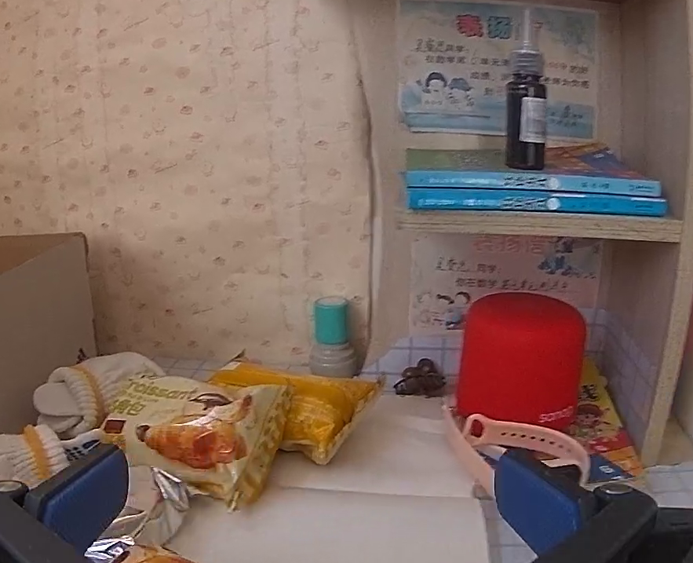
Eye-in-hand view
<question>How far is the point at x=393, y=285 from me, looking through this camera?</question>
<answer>~435 millimetres</answer>
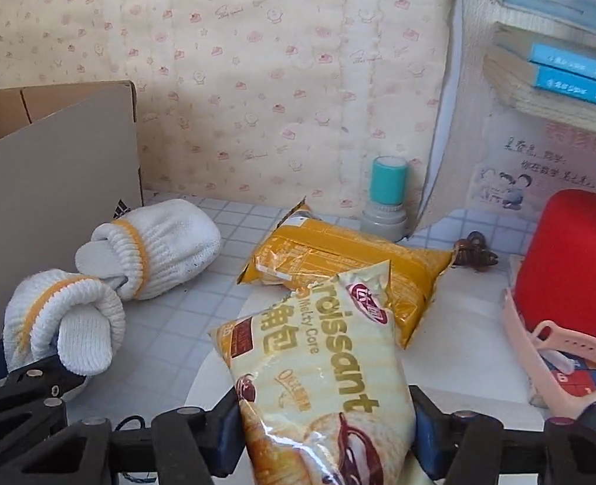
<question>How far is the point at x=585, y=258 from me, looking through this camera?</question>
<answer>~192 millimetres</answer>
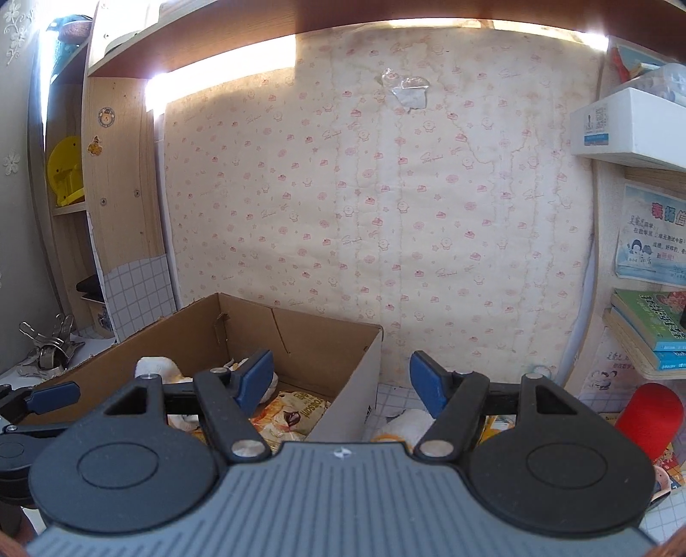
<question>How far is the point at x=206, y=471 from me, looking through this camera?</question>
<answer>~46 millimetres</answer>
